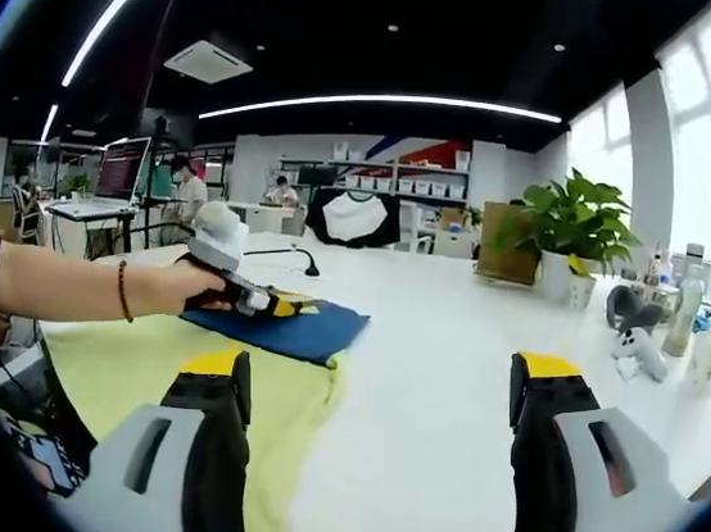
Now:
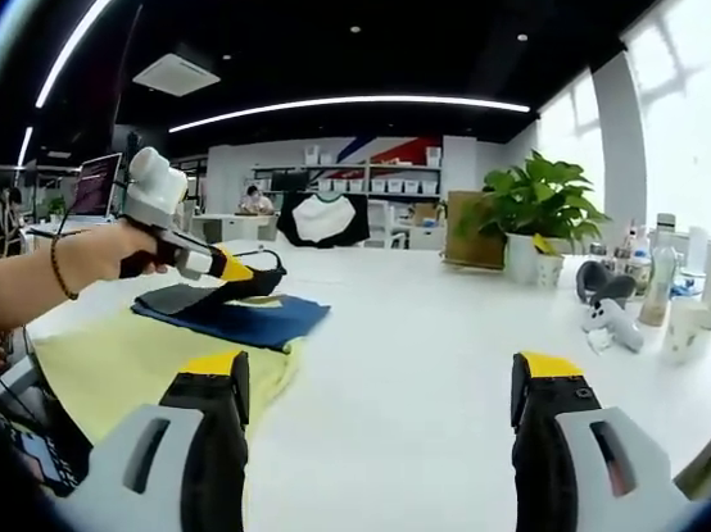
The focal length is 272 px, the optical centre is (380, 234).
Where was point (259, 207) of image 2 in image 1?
[284, 198]
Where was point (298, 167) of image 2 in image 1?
[326, 161]
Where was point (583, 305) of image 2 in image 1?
[611, 330]
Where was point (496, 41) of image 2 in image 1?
[531, 50]
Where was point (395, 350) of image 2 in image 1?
[440, 369]
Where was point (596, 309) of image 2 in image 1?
[626, 337]
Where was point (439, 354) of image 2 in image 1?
[483, 374]
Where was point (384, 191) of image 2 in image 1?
[411, 192]
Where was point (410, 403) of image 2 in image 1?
[459, 425]
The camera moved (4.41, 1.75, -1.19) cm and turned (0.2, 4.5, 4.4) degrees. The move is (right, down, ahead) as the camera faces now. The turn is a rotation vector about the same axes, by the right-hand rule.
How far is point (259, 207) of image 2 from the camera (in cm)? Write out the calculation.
Same point in image 1: (284, 198)
Lens distortion: too large to triangulate
Estimated depth ≈ 420.7 cm
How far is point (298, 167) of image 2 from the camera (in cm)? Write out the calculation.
Same point in image 1: (326, 161)
Lens distortion: small
Without the rotation = (326, 161) rotated by (-0.2, -4.5, -4.4) degrees = (298, 166)
Shift in y = 166 - 167 = -1 px, too small to triangulate
Estimated depth ≈ 528.5 cm
